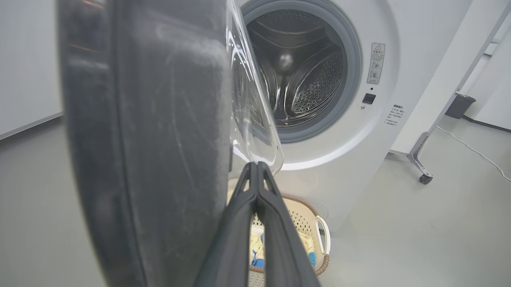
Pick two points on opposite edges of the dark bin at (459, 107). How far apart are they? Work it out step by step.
Real size: about 29.9 cm
Edge pixels: (454, 117), (466, 95)
Size in the image = sqrt((466 - 454)^2 + (117 - 95)^2) = 25 px
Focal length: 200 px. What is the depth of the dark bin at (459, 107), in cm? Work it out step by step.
Depth = focal length * real size / size in the image = 200 * 29.9 / 25 = 239.2 cm
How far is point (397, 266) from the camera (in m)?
0.603
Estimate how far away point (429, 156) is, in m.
1.327
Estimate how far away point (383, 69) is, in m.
0.400
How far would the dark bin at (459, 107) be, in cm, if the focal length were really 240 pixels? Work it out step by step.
Depth = focal length * real size / size in the image = 240 * 29.9 / 25 = 287.0 cm
